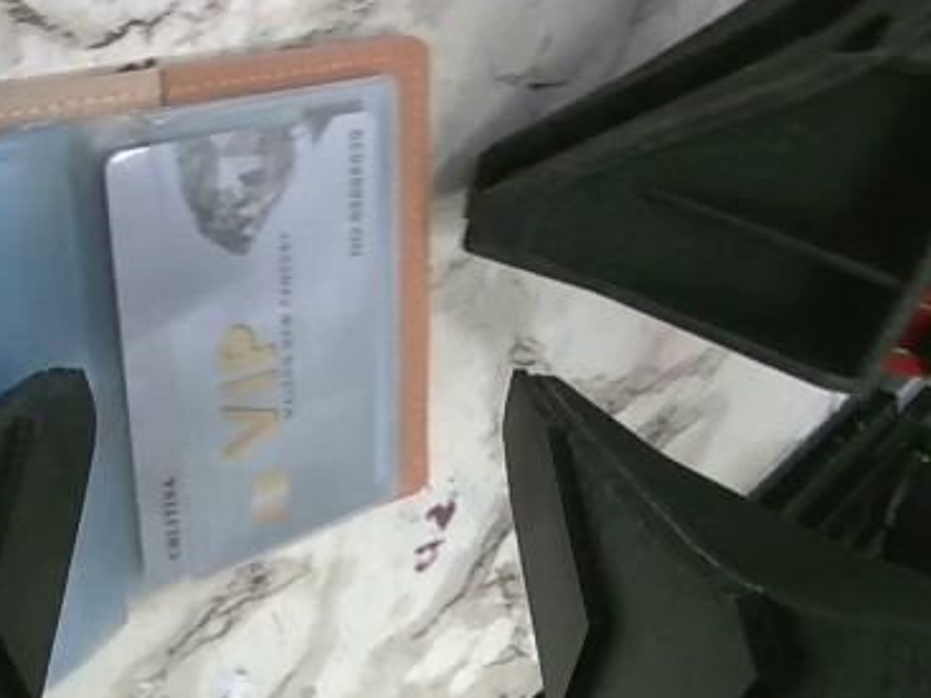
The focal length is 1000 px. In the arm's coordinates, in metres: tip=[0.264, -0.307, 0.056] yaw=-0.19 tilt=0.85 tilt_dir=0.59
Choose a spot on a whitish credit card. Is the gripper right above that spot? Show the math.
Whitish credit card: at (257, 232)
Spot straight below the gripper: (181, 331)
Gap right in the image ≈ 0.016 m
Gap up in the image ≈ 0.015 m
Image right, in the arm's axes = (cos(yaw), sin(yaw)) = (cos(-0.19), sin(-0.19)) = (0.982, -0.189)
Image up, in the arm's axes = (-sin(yaw), cos(yaw)) = (0.189, 0.982)
Move = gap right × image right + gap up × image up = 0.016 × (0.982, -0.189) + 0.015 × (0.189, 0.982) = (0.019, 0.012) m
New position = tip + move = (0.264, -0.307) + (0.019, 0.012) = (0.283, -0.295) m
Length of the move = √(0.019² + 0.012²) = 0.022 m
Lined up (within 0.02 m)? 0.022 ≥ 0.02, so no
